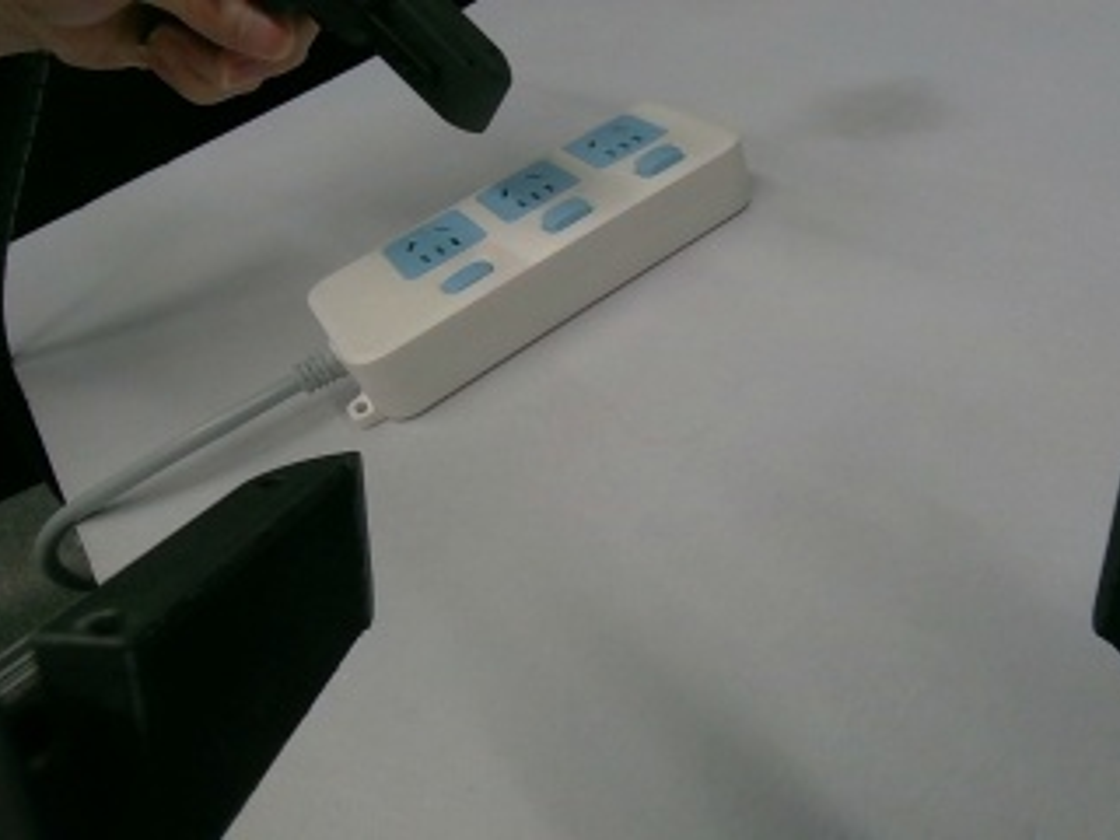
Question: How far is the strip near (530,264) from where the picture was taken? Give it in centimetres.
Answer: 26.0 cm

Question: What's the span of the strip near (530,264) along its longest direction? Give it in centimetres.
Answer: 16.1 cm

